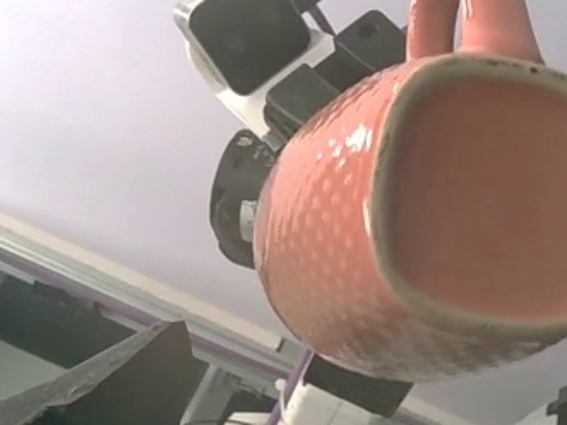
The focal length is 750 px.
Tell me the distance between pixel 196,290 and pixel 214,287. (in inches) 0.9 in
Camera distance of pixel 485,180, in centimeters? 12.5 cm
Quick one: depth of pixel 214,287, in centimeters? 82.4 cm
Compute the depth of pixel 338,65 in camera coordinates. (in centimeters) 29.3 cm
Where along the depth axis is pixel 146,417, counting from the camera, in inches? 5.0 in
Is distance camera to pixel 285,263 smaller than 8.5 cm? no
